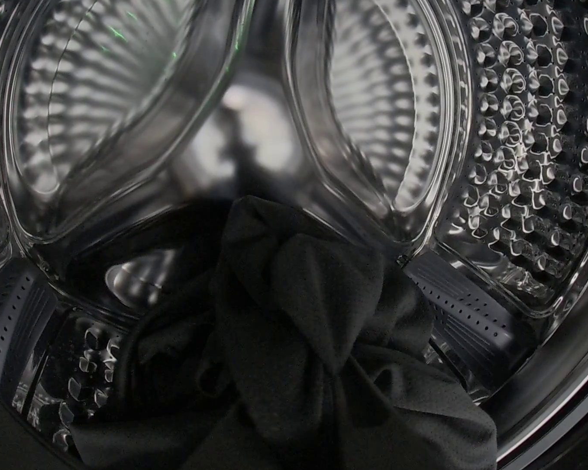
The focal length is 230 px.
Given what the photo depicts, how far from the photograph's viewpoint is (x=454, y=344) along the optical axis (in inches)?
7.37

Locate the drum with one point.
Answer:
[532,110]

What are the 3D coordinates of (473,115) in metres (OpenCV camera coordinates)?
(0.208, -0.139, 0.195)

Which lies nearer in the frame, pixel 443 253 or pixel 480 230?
pixel 480 230

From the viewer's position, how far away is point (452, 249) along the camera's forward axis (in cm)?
24.5

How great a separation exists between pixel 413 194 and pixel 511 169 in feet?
0.397

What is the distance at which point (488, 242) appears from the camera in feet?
0.665

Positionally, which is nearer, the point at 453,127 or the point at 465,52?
the point at 465,52

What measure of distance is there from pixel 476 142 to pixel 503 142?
36 mm

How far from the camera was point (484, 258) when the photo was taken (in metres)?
0.208

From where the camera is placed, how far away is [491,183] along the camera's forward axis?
0.645 feet

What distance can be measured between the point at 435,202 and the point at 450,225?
0.038 m

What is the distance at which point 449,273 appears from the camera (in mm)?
225

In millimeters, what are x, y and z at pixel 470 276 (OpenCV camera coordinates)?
(205, 51, 218)

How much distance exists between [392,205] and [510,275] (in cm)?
15.8

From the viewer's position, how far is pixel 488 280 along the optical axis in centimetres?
19.6

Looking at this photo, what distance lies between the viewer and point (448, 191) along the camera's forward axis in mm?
255

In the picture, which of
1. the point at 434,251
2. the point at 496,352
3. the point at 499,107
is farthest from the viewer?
the point at 434,251
